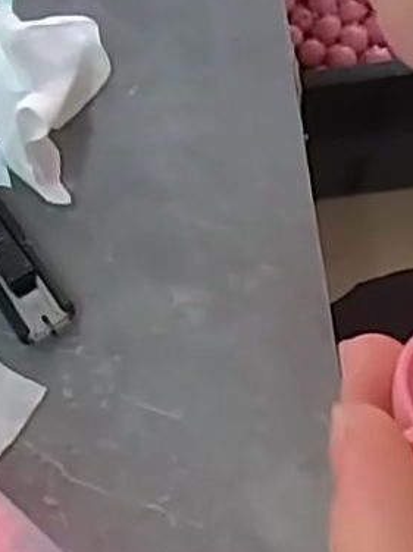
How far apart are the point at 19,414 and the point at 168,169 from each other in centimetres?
7.6

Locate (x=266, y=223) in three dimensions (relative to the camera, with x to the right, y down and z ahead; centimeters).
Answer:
(1.5, -1.3, 21.9)

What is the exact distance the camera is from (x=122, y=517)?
7.44 inches

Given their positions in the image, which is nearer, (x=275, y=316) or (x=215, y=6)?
(x=275, y=316)

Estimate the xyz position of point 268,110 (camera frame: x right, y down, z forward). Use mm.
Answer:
(16, -45, 236)

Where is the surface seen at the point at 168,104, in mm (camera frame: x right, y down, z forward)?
(-11, -47, 234)

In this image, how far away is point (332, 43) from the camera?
0.991 metres

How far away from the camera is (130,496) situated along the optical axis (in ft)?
0.627

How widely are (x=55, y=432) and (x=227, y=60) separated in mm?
115

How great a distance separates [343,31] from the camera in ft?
3.275

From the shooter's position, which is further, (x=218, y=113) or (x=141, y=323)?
(x=218, y=113)

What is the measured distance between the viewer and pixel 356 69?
896mm

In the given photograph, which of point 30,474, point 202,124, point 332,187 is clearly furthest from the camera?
point 332,187

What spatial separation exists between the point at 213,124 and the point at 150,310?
0.057m

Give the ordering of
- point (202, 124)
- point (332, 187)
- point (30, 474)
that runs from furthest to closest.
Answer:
point (332, 187), point (202, 124), point (30, 474)

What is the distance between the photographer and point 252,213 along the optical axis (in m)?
0.221

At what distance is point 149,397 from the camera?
20.1 centimetres

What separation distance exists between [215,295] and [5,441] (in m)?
0.062

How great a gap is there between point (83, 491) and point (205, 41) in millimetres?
130

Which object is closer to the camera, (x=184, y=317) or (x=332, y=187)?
(x=184, y=317)

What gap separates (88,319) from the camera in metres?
0.208

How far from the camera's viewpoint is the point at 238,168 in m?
0.227

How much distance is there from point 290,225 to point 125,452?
7.1cm
